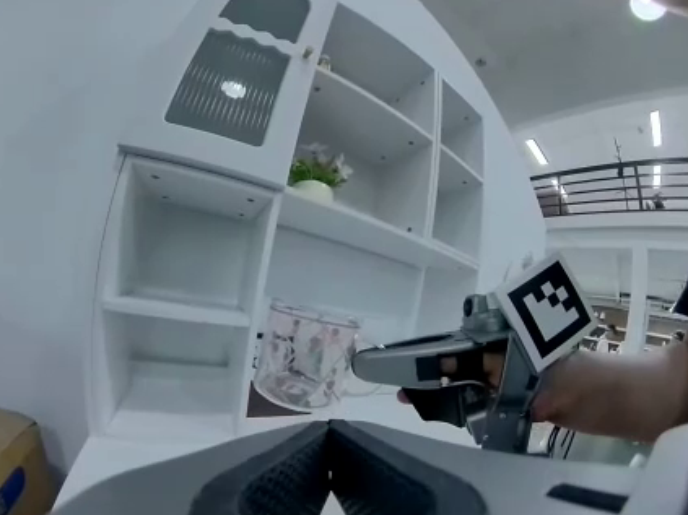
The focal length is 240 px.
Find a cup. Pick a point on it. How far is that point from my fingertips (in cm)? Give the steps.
Where the fingertips would meet: pixel (338, 406), depth ≈ 11.0 cm
Cup: pixel (306, 356), depth ≈ 19.2 cm
Ahead = object depth - fingertip depth = 19.2 - 11.0 = 8.2 cm
Right of the fingertips ≈ -2.0 cm
Down from the fingertips ≈ -0.3 cm
Straight-line distance = √(ahead² + right² + down²) = √(8.2² + (-2.0)² + (-0.3)²) = 8.4 cm
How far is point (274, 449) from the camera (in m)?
0.08
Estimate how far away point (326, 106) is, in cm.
55.9
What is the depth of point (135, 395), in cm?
46.6
